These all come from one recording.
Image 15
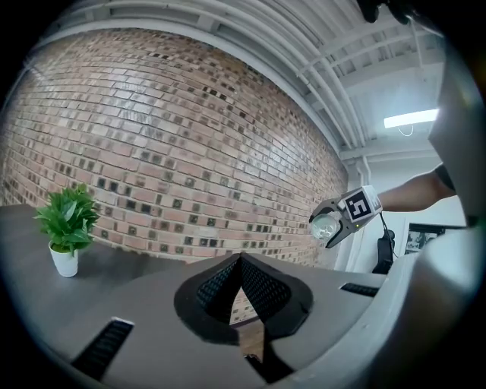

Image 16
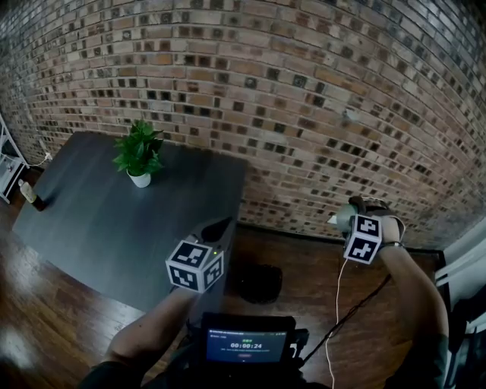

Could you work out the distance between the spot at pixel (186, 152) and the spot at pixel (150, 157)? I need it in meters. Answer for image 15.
0.178 m
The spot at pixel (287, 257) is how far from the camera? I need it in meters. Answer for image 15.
0.956 m
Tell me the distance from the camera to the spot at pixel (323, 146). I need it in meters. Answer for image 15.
1.337 m
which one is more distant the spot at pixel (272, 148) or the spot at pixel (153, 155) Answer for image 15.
the spot at pixel (272, 148)
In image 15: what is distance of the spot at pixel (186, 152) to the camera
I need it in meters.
0.534 m
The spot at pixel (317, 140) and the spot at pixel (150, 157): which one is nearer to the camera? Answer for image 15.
the spot at pixel (150, 157)
